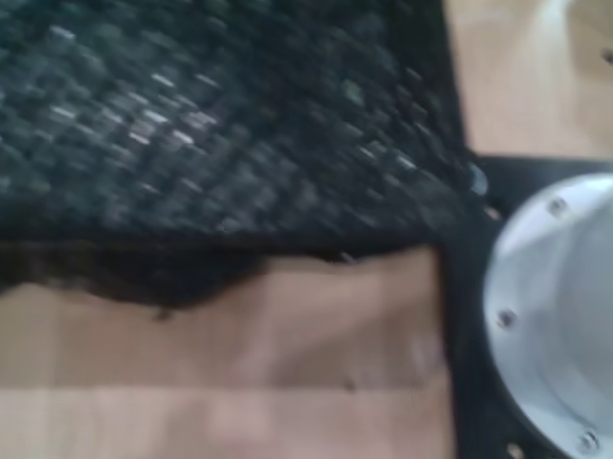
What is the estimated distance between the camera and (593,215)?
1.094 ft

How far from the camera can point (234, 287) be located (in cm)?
32.6

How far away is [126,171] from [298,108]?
0.053 meters

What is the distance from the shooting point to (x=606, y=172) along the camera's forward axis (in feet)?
1.195

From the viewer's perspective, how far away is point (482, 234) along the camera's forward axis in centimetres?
34.3

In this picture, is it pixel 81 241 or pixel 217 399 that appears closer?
pixel 81 241

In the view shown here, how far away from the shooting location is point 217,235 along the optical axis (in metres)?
0.233

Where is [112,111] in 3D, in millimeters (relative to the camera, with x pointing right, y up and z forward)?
(-54, 33, 234)

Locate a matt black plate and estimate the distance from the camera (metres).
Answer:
[475, 377], 0.324 metres

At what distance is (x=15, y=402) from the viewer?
0.302 m

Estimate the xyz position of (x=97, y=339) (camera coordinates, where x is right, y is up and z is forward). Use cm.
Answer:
(-7.8, -4.1, 31.3)

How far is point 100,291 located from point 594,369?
6.81 inches

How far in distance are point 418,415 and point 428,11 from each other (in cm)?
15.1

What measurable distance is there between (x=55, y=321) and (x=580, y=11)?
270 millimetres

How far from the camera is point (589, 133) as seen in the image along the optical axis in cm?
37.3

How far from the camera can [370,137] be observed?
0.809 ft

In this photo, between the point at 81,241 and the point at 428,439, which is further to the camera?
the point at 428,439

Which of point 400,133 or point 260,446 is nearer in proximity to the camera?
point 400,133
